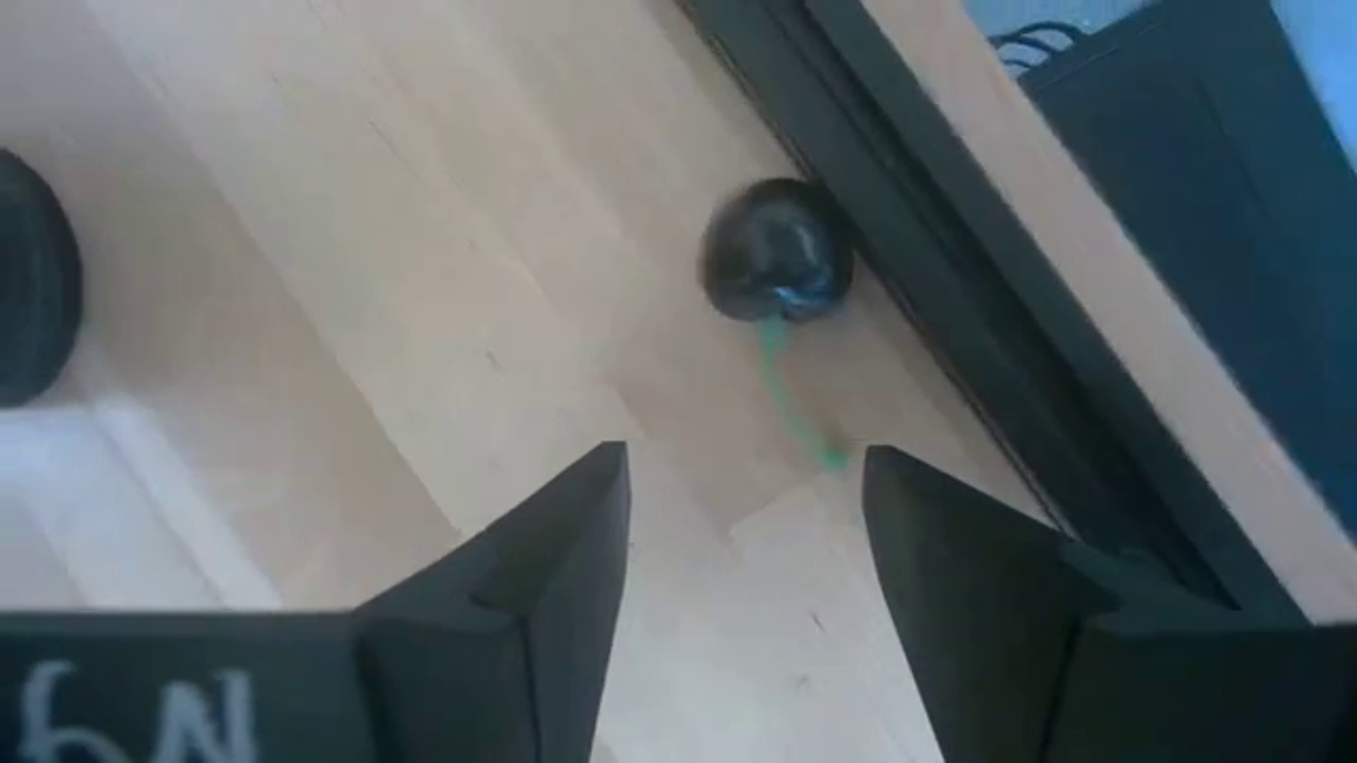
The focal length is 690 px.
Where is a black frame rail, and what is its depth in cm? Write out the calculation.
Location: (957, 276)
Edge pixels: (936, 352), (1052, 268)
Size in pixels = sqrt((1052 - 936)^2 + (352 - 268)^2) = 143 px
Physical size: about 2.0 cm
Distance from the camera = focal length * physical size / size in pixels = 690 * 2.0 / 143 = 9.7 cm
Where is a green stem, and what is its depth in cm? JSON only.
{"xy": [783, 395], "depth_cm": 12.3}
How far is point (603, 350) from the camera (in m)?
0.129
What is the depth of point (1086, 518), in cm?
10.5
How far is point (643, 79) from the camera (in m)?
0.122
